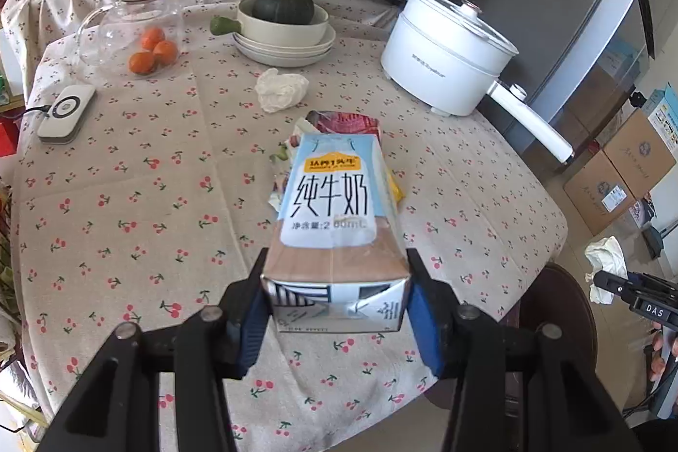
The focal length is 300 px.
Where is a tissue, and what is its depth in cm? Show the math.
Position in the image: (276, 90)
Edges: (257, 95), (306, 79)
Apparent size = √((306 - 257)² + (95 - 79)²) = 52 px
True size ≈ 6.8 cm
Depth = focal length × true size / apparent size = 300 × 6.8 / 52 = 39.2 cm
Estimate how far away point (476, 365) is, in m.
0.06
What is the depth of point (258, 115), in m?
0.35
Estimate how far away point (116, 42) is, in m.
0.32
